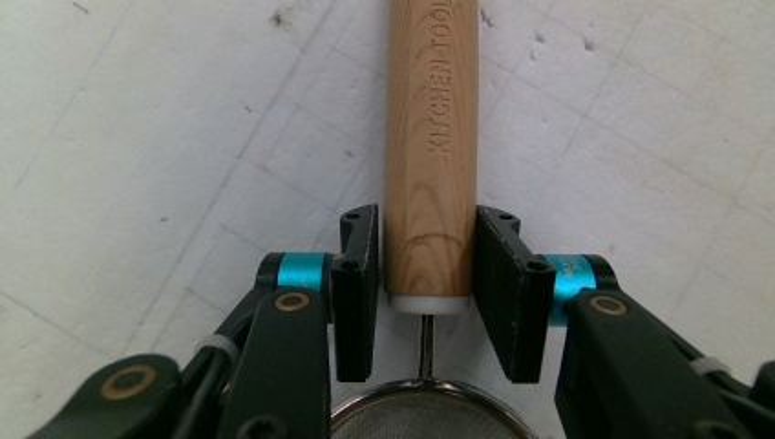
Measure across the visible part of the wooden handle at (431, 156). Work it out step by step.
True size ≈ 1.9 cm
Edges: (385, 155), (475, 157)
Size in pixels = √((475 - 385)² + (157 - 155)²) = 90 px
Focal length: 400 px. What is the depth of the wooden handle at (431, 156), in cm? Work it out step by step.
Distance = focal length · true size / size in pixels = 400 · 1.9 / 90 = 8.4 cm
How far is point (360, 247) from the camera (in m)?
0.07
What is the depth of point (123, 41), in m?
0.11
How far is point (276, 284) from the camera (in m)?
0.07
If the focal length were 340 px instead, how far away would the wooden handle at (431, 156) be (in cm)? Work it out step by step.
Distance = focal length · true size / size in pixels = 340 · 1.9 / 90 = 7.2 cm
